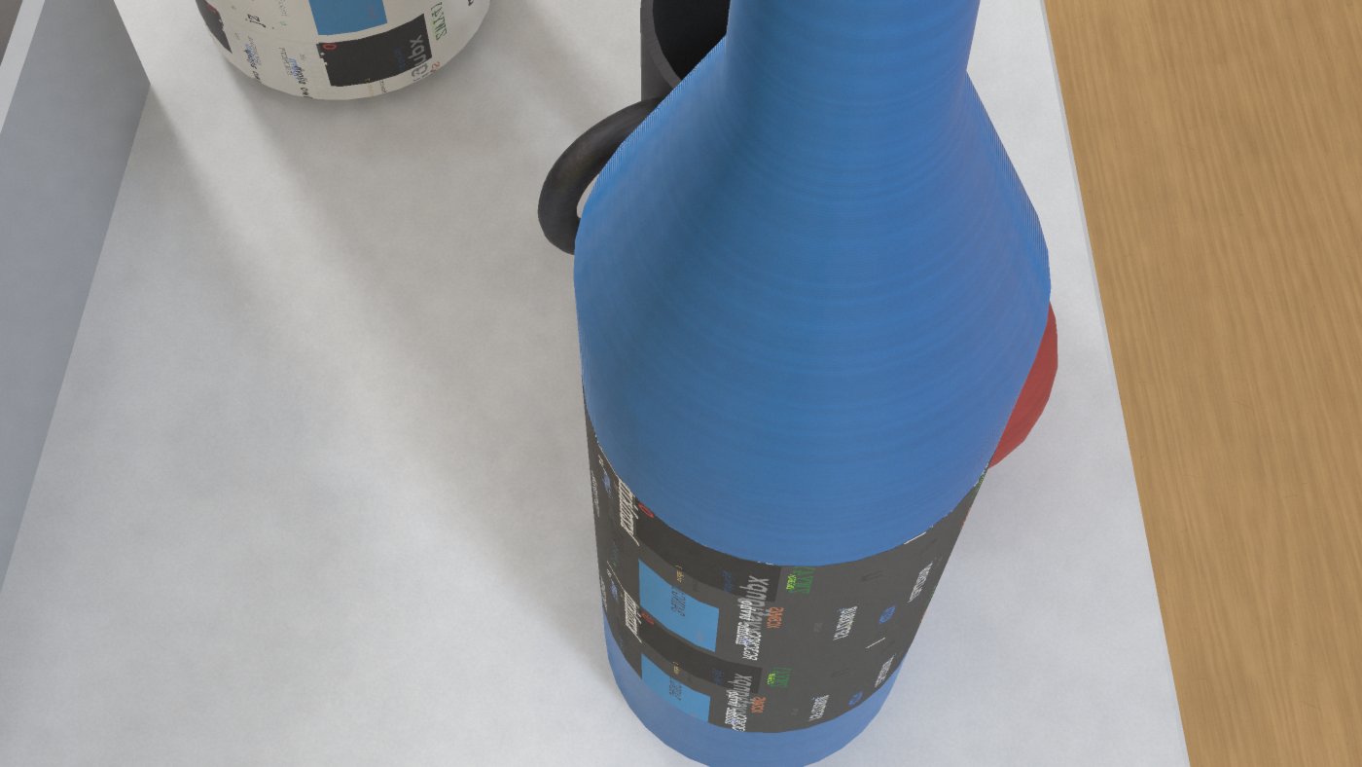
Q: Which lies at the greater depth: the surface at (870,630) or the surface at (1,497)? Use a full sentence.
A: Of the surface at (870,630) and the surface at (1,497), the more remote from the camera is the surface at (1,497).
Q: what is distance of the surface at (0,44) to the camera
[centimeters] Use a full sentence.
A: The distance from the camera to the surface at (0,44) is 49.8 centimeters.
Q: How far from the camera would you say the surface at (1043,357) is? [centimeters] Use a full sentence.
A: The depth of the surface at (1043,357) is 42.5 centimeters.
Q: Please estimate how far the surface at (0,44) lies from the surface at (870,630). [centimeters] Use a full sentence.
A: The distance of the surface at (0,44) from the surface at (870,630) is about 31.3 centimeters.
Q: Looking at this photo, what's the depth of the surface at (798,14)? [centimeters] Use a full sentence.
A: The camera is separated from the surface at (798,14) by 20.3 centimeters.
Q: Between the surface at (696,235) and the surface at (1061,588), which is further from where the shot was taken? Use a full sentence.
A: Looking at the surface at (1061,588) and the surface at (696,235), the one further back is the surface at (1061,588).
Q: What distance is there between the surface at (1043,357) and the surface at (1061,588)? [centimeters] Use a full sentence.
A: The real-world distance between the surface at (1043,357) and the surface at (1061,588) is approximately 6.6 centimeters.
